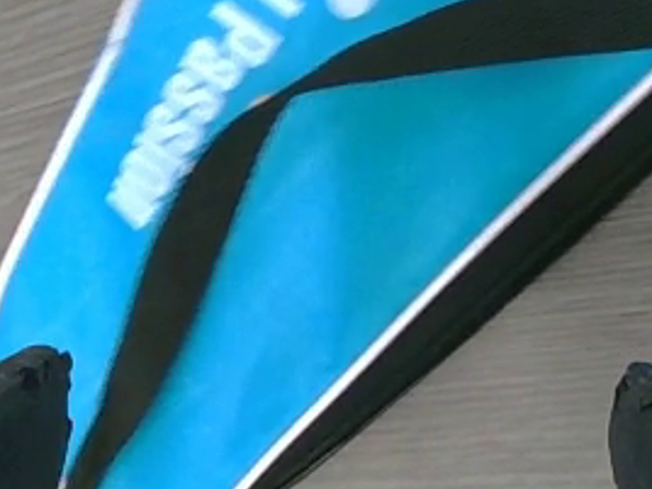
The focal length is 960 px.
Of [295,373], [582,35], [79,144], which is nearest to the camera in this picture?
[582,35]

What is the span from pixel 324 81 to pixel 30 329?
122 millimetres

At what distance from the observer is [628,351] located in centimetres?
23.5

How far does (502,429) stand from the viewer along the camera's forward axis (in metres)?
0.25

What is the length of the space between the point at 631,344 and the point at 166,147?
135 mm

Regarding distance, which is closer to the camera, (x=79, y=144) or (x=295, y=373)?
(x=295, y=373)

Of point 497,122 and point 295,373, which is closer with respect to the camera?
point 497,122

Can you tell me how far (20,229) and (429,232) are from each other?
0.425ft

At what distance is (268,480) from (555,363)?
0.09 meters

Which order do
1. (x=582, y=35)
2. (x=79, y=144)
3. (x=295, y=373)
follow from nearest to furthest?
(x=582, y=35)
(x=295, y=373)
(x=79, y=144)

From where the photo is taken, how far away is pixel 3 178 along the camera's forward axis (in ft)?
1.03

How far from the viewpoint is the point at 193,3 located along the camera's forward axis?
259mm

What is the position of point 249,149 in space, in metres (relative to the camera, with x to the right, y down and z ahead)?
(-0.020, -0.025, 0.257)

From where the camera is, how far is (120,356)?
27.6 centimetres

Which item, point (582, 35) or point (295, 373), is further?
point (295, 373)

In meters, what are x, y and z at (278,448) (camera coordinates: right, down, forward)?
(-0.013, 0.056, 0.260)

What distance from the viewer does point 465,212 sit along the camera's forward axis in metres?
0.23

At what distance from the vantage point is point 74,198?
282 millimetres

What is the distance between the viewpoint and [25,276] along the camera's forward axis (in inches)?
11.49

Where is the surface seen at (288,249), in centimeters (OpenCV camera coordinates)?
(-1.0, 0.1, 25.5)

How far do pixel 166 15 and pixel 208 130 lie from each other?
3.3 cm

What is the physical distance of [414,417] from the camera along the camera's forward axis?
0.26m
